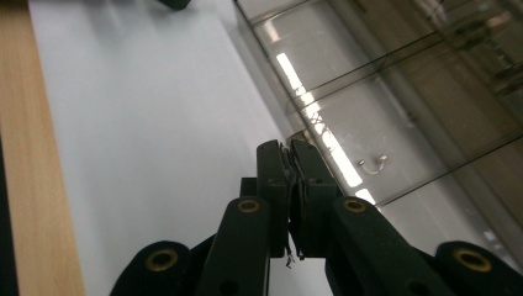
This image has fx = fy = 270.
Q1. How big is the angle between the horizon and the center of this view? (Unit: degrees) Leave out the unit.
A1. 72

